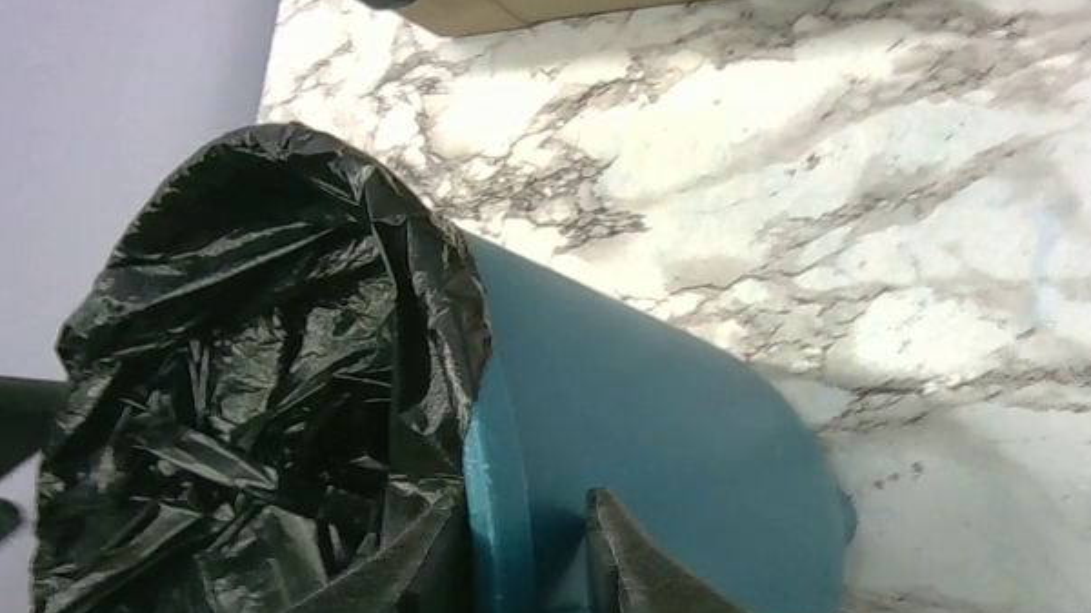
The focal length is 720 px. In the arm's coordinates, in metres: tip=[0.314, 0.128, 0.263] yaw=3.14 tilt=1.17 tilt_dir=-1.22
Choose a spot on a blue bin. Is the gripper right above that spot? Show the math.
Blue bin: at (600, 397)
Going straight down, the gripper lands at: (697, 506)
Gap right in the picture ≈ 0.001 m
Gap up in the picture ≈ 0.025 m
Picture right, in the arm's axes = (cos(yaw), sin(yaw)) = (cos(3.14), sin(3.14)) = (-1.000, 0.002)
Picture up, in the arm's axes = (-sin(yaw), cos(yaw)) = (-0.002, -1.000)
Move = gap right * picture right + gap up * picture up = 0.001 * (-1.000, 0.002) + 0.025 * (-0.002, -1.000) = (-0.001, -0.025) m
New position = tip + move = (0.314, 0.128) + (-0.001, -0.025) = (0.313, 0.103) m
Distance to move = sqrt((-0.001)^2 + (-0.025)^2) = 0.025 m
Lined up (within 0.02 m)? 0.025 >= 0.02, so no
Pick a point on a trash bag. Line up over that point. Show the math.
Trash bag: at (273, 351)
Going straight down, the gripper lands at: (697, 506)
Gap right in the picture ≈ -0.134 m
Gap up in the picture ≈ 0.058 m
Picture right, in the arm's axes = (cos(yaw), sin(yaw)) = (cos(3.14), sin(3.14)) = (-1.000, 0.002)
Picture up, in the arm's axes = (-sin(yaw), cos(yaw)) = (-0.002, -1.000)
Move = gap right * picture right + gap up * picture up = -0.134 * (-1.000, 0.002) + 0.058 * (-0.002, -1.000) = (0.134, -0.058) m
New position = tip + move = (0.314, 0.128) + (0.134, -0.058) = (0.448, 0.070) m
Distance to move = sqrt(0.134^2 + (-0.058)^2) = 0.146 m
Lined up before the move (within 0.02 m)? 0.146 >= 0.02, so no
